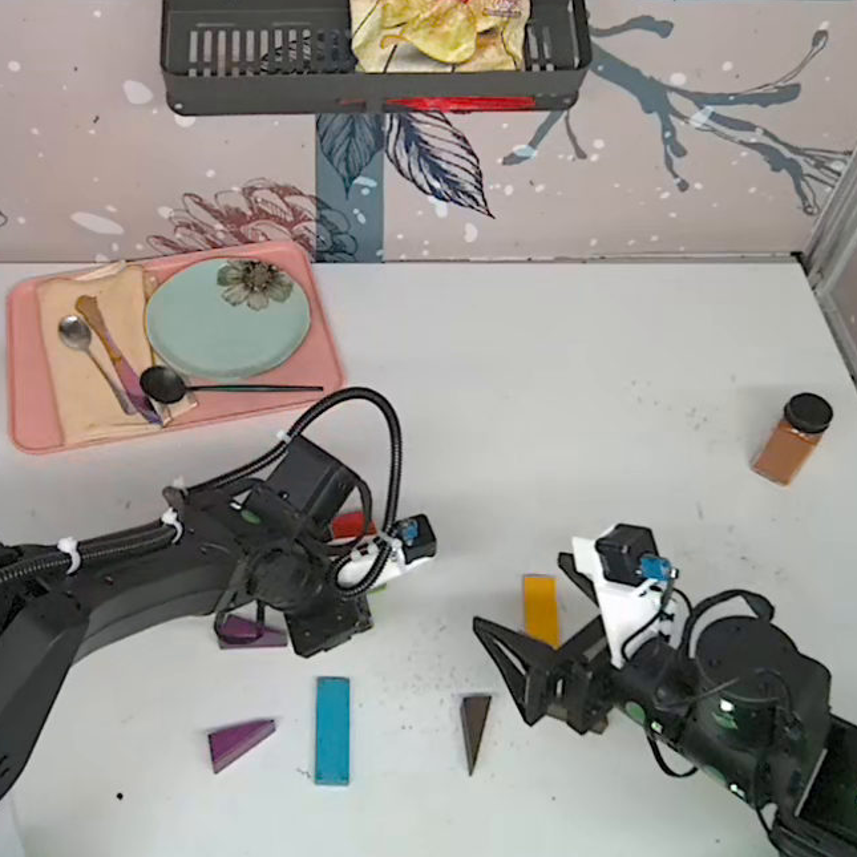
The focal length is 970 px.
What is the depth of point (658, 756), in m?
0.68
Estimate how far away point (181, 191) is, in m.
1.19
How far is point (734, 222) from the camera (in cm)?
123.2
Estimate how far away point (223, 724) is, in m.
0.86
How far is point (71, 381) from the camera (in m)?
1.11
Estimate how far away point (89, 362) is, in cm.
113.0
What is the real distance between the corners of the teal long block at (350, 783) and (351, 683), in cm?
8.2
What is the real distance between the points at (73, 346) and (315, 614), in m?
0.49
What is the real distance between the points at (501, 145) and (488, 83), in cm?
26.6
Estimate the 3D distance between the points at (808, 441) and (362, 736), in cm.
53.0
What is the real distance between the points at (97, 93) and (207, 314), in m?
0.28
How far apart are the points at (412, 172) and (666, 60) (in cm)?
30.9
